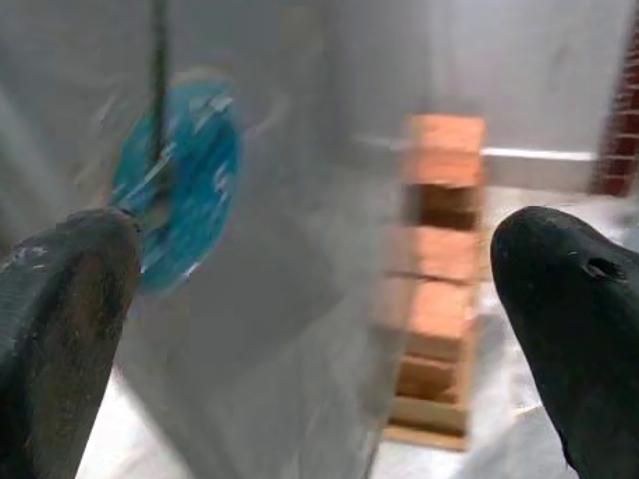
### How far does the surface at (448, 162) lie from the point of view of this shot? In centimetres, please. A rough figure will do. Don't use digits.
Ninety-four centimetres.

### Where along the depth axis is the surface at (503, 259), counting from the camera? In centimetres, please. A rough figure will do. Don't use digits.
Ten centimetres.

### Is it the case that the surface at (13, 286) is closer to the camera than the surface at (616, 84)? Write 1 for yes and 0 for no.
1

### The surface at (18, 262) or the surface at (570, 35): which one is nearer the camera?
The surface at (18, 262).

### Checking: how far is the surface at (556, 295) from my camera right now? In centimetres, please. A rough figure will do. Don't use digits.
Eight centimetres.

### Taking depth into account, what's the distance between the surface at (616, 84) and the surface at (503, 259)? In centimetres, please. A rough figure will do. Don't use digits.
One hundred two centimetres.

